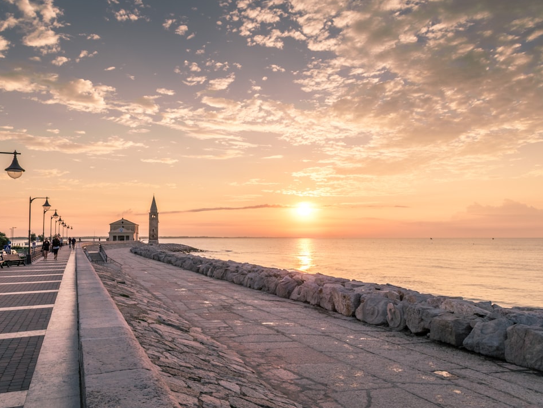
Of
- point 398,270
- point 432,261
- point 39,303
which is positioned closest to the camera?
point 39,303

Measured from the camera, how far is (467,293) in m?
32.3

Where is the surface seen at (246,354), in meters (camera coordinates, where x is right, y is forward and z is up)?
(-0.41, 6.51, -2.45)

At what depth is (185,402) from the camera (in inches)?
127

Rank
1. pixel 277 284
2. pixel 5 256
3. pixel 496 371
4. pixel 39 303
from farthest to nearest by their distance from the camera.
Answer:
pixel 5 256 → pixel 277 284 → pixel 39 303 → pixel 496 371

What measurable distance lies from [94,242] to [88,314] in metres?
73.4

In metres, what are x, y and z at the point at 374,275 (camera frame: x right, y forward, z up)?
(11.55, 45.45, -8.09)

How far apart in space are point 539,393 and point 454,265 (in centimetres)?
6347

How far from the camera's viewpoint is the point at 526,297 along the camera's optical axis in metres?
30.4

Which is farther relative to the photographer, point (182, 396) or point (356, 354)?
point (356, 354)

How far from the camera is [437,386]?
522 centimetres

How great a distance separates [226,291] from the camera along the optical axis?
44.6 feet

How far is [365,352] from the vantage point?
21.8 ft

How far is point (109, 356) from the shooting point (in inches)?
147

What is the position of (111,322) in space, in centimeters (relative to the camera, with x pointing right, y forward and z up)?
(-215, 532, -159)

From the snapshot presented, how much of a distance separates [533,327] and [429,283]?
35643mm

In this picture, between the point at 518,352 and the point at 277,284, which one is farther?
the point at 277,284

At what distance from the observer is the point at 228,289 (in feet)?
46.6

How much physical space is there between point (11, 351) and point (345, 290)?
752 cm

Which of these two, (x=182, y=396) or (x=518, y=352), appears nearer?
(x=182, y=396)

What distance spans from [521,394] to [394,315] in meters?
3.42

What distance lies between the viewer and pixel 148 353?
15.6 ft

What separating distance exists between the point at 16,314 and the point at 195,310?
12.9 ft
